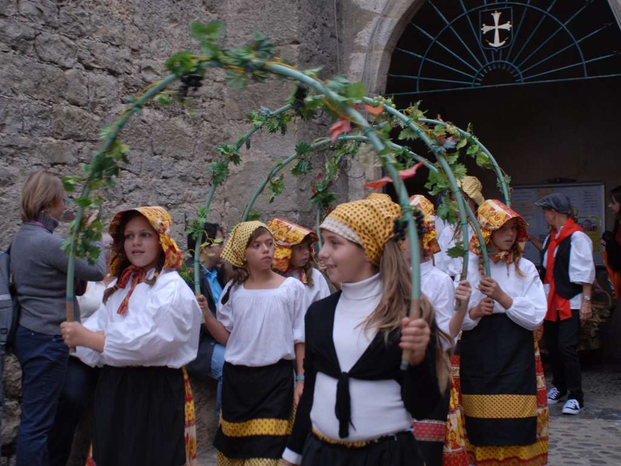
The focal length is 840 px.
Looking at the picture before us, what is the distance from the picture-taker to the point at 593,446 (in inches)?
248

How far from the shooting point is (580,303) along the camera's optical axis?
7551 mm

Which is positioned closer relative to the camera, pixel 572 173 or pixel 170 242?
pixel 170 242

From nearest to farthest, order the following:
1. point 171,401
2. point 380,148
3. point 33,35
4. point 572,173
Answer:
point 380,148
point 171,401
point 33,35
point 572,173

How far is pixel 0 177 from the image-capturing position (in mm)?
4715

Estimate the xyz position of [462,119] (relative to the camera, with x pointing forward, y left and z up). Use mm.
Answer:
(11570, -2092, 1566)

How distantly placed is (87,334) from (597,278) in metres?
8.22

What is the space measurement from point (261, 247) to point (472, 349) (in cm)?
150

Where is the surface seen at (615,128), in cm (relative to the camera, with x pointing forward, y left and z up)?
(1062, -385, 132)

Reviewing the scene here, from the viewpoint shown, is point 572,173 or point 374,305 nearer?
point 374,305

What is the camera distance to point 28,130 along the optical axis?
493 cm

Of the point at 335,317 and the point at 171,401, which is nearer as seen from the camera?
the point at 335,317

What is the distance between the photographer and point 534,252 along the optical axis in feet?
35.3

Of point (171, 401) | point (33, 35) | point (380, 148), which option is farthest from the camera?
point (33, 35)

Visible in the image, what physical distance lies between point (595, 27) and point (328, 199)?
5598 mm

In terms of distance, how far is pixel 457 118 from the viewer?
456 inches

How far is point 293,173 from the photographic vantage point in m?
5.11

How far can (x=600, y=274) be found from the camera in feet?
34.3

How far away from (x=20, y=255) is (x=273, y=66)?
6.83 feet

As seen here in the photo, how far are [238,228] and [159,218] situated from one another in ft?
3.24

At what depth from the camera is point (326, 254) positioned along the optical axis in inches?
117

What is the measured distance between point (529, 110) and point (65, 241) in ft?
28.4

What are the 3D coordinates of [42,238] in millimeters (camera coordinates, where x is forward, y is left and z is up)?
(4391, 1399, -27)
